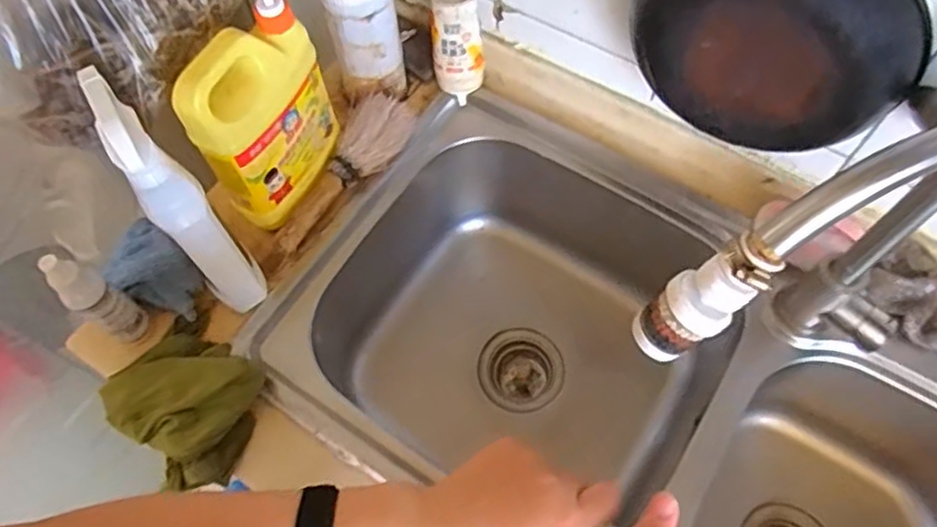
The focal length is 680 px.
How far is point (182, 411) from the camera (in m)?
0.609
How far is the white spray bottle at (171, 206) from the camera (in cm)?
59.9
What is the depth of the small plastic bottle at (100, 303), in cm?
62.0
